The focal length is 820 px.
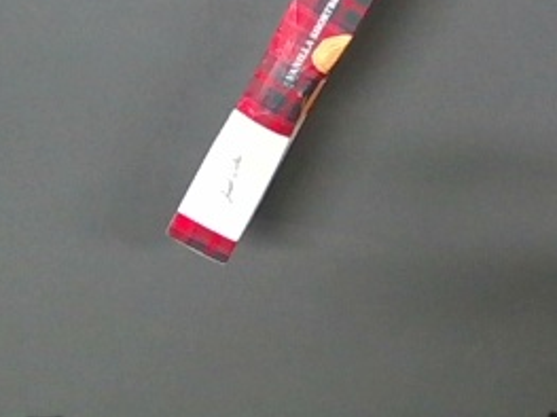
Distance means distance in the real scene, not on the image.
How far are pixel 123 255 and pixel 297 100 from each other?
0.187m

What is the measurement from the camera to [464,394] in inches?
23.92

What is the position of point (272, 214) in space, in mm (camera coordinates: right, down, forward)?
(-3, 4, 590)

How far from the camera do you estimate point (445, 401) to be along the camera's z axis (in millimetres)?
610

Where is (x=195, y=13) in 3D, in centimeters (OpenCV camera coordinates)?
(-5.3, -12.7, 53.3)

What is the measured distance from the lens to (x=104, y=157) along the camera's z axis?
572 mm

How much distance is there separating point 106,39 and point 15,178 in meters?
0.118

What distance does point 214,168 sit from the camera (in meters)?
0.513

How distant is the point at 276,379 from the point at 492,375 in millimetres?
159

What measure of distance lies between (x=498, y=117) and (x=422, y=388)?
21.0cm

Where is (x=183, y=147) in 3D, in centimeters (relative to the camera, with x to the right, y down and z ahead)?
(-6.4, -4.3, 57.0)

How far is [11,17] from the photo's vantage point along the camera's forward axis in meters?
0.547

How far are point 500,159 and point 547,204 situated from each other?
46 mm

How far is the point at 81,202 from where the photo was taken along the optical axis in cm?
58.4

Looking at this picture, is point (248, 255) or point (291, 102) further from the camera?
point (248, 255)

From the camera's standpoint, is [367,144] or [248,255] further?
[248,255]

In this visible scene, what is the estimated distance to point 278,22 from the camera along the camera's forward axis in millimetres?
539

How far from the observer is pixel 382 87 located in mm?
538

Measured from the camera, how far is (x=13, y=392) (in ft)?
2.125

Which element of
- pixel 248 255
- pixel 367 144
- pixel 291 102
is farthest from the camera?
pixel 248 255

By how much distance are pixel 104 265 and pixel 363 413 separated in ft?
0.715

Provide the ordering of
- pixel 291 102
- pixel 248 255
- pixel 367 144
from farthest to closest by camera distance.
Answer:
pixel 248 255
pixel 367 144
pixel 291 102
